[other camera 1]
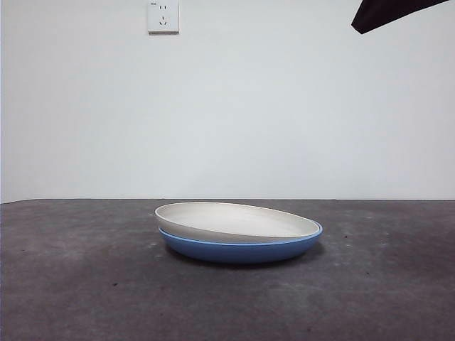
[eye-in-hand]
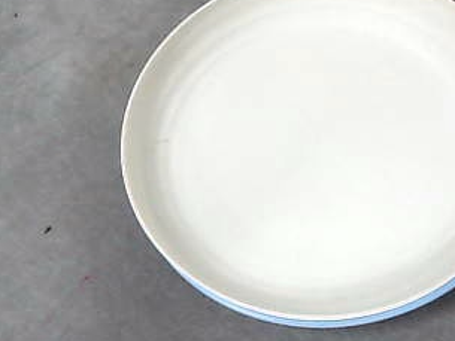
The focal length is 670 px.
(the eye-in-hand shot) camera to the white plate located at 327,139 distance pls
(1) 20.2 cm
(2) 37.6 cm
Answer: 2
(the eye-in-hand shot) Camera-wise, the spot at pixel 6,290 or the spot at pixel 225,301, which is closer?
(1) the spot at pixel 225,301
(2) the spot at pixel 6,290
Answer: 1
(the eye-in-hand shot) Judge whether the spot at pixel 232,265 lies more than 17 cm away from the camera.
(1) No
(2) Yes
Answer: 2
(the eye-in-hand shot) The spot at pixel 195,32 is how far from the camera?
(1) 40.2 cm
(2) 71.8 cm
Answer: 1
